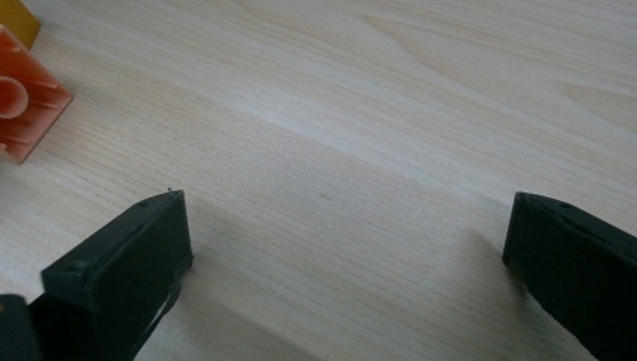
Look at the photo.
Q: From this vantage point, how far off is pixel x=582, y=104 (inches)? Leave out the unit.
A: 4.9
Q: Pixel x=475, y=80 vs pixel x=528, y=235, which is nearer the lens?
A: pixel x=528, y=235
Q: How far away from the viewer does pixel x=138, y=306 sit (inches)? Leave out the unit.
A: 2.6
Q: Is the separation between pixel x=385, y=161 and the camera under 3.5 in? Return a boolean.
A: False
